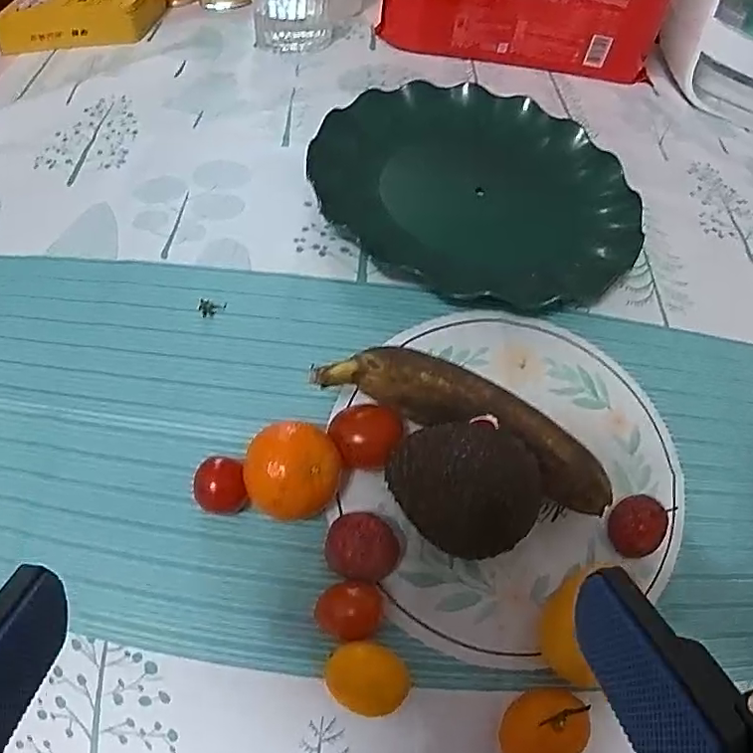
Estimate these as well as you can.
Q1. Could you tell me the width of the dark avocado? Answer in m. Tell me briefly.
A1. Somewhere near 0.060 meters.

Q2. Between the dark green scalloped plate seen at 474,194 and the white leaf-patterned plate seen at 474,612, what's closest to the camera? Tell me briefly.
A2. The nearer one is the white leaf-patterned plate.

